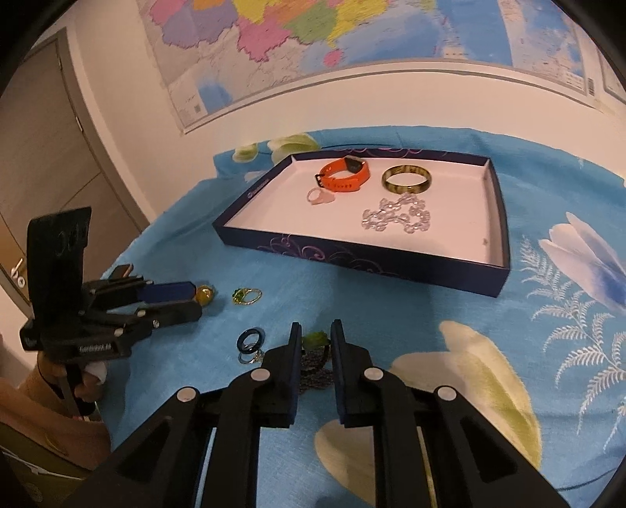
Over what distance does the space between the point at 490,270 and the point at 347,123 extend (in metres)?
0.35

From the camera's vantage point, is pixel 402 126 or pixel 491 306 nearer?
pixel 491 306

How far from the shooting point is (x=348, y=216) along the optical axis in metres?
0.25

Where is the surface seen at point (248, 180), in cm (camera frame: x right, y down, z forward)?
(-12.4, -16.9, 41.8)

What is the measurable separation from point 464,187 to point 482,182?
32 mm

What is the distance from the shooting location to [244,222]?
0.967ft

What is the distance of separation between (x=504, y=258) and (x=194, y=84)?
2.222ft

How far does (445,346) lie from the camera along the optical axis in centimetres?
13.0

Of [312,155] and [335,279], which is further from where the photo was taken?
[312,155]

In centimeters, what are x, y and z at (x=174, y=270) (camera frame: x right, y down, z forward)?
(-18.7, 0.1, 28.1)

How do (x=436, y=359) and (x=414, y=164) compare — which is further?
(x=414, y=164)

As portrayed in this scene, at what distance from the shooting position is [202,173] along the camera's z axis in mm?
651

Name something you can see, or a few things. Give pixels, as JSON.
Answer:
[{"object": "dark beaded bracelet", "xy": [313, 371]}]

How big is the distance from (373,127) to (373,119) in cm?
1.3

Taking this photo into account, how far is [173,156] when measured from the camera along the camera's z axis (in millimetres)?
654

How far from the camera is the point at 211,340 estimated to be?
7.33 inches

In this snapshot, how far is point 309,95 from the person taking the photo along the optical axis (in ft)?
1.12

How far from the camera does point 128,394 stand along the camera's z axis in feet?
0.53
